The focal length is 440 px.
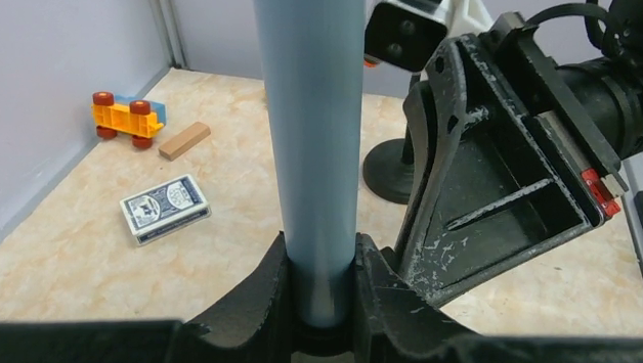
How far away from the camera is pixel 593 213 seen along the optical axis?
0.547 ft

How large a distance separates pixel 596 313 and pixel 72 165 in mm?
661

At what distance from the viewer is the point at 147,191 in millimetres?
541

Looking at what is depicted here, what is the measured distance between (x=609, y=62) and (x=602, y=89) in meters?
0.024

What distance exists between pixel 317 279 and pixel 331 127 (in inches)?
1.80

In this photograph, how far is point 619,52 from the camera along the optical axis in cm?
21.5

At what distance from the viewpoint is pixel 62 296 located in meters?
0.460

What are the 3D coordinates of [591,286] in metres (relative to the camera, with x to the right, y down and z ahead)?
(0.280, 0.110, 0.452)

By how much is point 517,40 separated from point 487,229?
8.3cm

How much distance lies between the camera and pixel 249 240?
1.668ft

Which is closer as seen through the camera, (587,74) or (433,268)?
(433,268)

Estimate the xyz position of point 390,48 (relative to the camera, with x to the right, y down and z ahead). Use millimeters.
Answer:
(39, -76, 253)

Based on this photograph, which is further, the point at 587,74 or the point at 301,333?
the point at 587,74

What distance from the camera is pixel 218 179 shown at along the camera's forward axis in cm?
58.2

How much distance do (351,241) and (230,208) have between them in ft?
1.484

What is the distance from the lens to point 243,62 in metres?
0.819

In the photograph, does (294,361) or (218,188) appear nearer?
(294,361)

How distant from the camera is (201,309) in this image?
1.460 ft

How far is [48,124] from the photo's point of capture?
1.914ft

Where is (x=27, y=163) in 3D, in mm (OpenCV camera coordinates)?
(-372, -23, 558)

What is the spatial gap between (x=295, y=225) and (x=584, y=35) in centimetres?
68.6

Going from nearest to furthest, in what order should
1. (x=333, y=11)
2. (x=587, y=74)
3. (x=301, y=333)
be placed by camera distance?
(x=333, y=11) < (x=301, y=333) < (x=587, y=74)

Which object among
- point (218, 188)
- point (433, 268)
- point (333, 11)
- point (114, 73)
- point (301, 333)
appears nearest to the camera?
point (333, 11)
